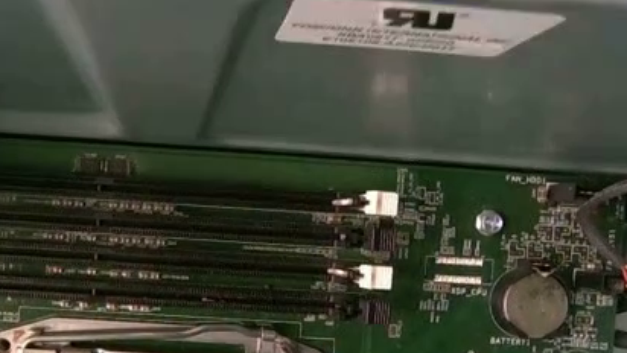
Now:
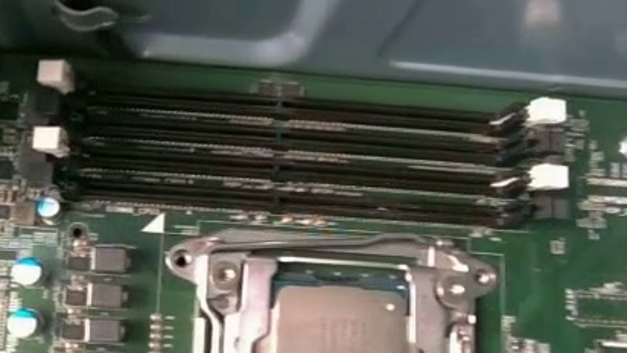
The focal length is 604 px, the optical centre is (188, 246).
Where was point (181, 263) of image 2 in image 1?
[1, 352]
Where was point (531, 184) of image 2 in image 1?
[359, 282]
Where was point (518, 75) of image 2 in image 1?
[366, 148]
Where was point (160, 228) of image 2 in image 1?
out of view
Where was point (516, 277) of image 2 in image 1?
out of view
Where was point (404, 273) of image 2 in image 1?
out of view
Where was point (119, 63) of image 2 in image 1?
out of view
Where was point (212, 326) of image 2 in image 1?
out of view
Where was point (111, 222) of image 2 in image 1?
out of view
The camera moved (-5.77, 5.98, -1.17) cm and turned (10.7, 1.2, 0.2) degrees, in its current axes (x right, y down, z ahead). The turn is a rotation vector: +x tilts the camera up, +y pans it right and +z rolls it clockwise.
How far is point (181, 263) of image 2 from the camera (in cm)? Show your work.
Match in image 1: (1, 352)
Lens distortion: small
Without the rotation = (1, 352) rotated by (-10.7, -1.2, -0.2) degrees = (-23, 476)
Parallax in y = 476 - 263 = 213 px
Pixels from centre = 476 - 246 = 230 px
Depth = (focal length × move down - pixels from centre × move ahead) / parallax = (604 × 5.98 - 230 × (-1.17)) / 213 = (3611.92 - (-269.1)) / 213 = 3881.02 / 213 = 18.2 cm
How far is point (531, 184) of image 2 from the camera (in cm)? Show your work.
Match in image 1: (359, 282)
Lens distortion: small
Without the rotation = (359, 282) rotated by (-10.7, -1.2, -0.2) degrees = (350, 397)
Parallax in y = 397 - 184 = 213 px
Pixels from centre = 397 - 246 = 151 px
Depth = (focal length × move down - pixels from centre × move ahead) / parallax = (604 × 5.98 - 151 × (-1.17)) / 213 = (3611.92 - (-176.67)) / 213 = 3788.59 / 213 = 17.8 cm
